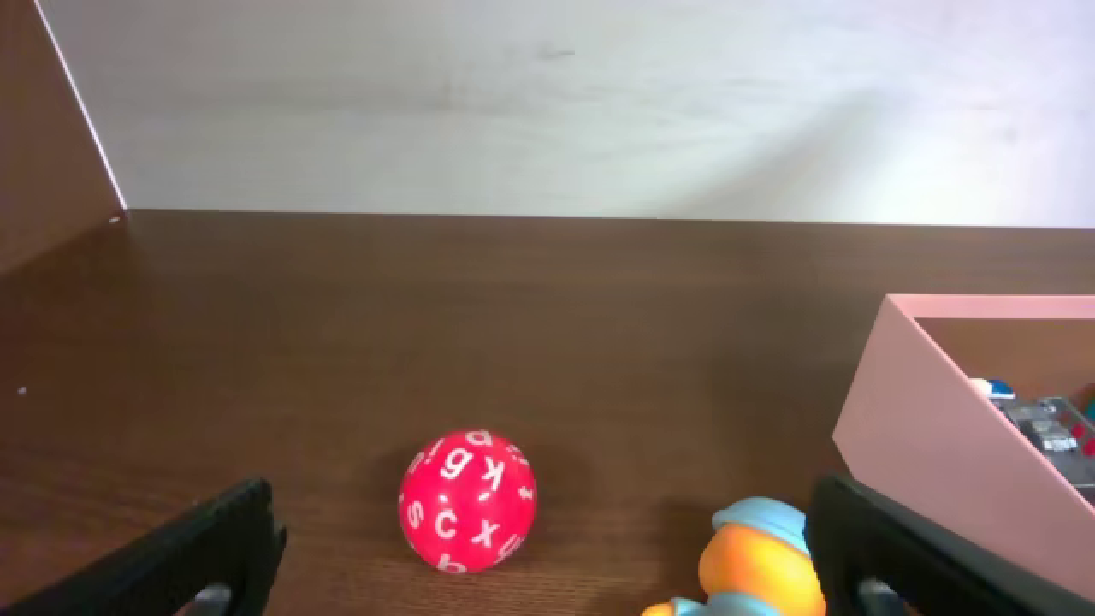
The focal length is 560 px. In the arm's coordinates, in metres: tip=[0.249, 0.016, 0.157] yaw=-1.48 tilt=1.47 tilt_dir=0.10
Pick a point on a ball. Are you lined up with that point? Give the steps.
Ball: at (469, 485)
Going straight down, the gripper lands: below the image
Error right in the image ≈ -0.032 m
Error up in the image ≈ 0.092 m
Image right, in the arm's axes = (cos(yaw), sin(yaw)) = (cos(-1.48), sin(-1.48)) = (0.091, -0.996)
Image up, in the arm's axes = (-sin(yaw), cos(yaw)) = (0.996, 0.091)
Move = error right * image right + error up * image up = -0.032 * (0.091, -0.996) + 0.092 * (0.996, 0.091) = (0.089, 0.040) m
Goal = tip + move = (0.249, 0.016) + (0.089, 0.040) = (0.338, 0.056) m
Length of the move = sqrt(0.089^2 + 0.040^2) = 0.098 m
Lined up (within 0.02 m)? 0.098 >= 0.02, so no
